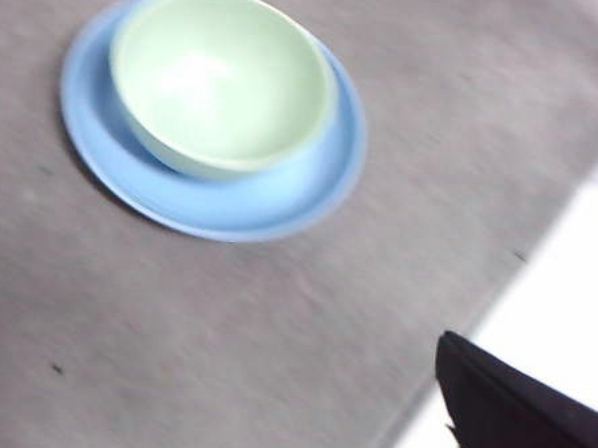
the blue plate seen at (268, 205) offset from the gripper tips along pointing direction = 0.261 meters.
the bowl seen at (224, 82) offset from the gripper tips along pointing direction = 0.334 meters.
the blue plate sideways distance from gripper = Right 0.033 meters.
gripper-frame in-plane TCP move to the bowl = Right 0.006 meters, up 0.002 meters.
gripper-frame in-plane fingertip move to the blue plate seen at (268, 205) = Right 0.033 meters, down 0.065 meters.
